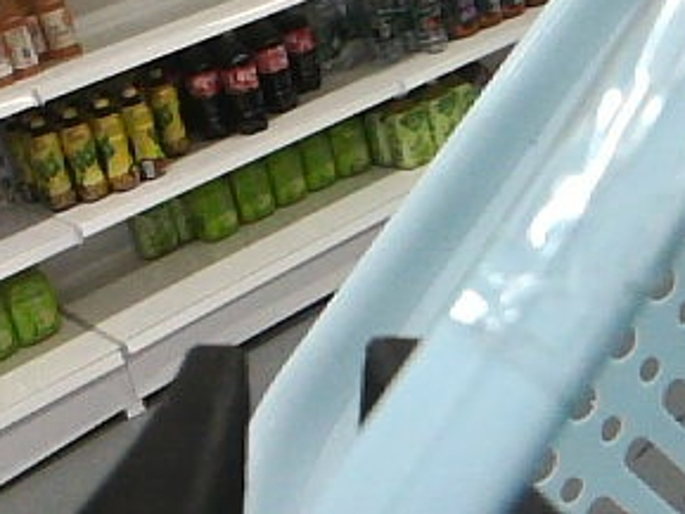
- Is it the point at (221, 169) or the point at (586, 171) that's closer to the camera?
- the point at (586, 171)
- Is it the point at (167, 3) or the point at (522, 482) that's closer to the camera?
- the point at (522, 482)
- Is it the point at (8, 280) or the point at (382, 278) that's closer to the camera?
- the point at (382, 278)
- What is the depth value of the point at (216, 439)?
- 3.8 inches
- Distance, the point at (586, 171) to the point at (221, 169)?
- 93.6 inches
